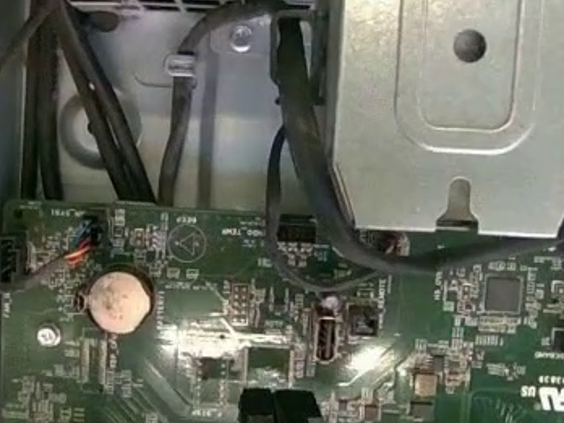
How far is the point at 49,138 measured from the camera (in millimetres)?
216

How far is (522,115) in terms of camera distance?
0.124m

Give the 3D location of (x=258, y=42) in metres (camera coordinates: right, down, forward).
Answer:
(-0.008, -0.057, 0.212)

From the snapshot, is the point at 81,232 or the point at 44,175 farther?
the point at 44,175

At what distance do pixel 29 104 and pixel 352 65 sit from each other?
0.445ft

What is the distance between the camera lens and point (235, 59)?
21.4cm

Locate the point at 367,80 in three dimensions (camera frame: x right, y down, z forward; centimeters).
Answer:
(1.6, -2.5, 12.2)

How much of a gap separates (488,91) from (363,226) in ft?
0.114

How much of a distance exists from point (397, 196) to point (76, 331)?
0.430 feet

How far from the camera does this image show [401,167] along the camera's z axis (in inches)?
4.89

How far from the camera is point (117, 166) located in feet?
0.699

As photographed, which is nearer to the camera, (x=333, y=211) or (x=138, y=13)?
(x=333, y=211)

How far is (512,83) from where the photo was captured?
12.3cm

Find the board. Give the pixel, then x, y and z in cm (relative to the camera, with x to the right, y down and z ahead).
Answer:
[206, 324], at (-2.5, 3.7, 21.2)

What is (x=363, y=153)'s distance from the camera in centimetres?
12.3

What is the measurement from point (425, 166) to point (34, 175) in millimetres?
145

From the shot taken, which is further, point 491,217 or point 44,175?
point 44,175

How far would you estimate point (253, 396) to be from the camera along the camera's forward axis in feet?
0.502
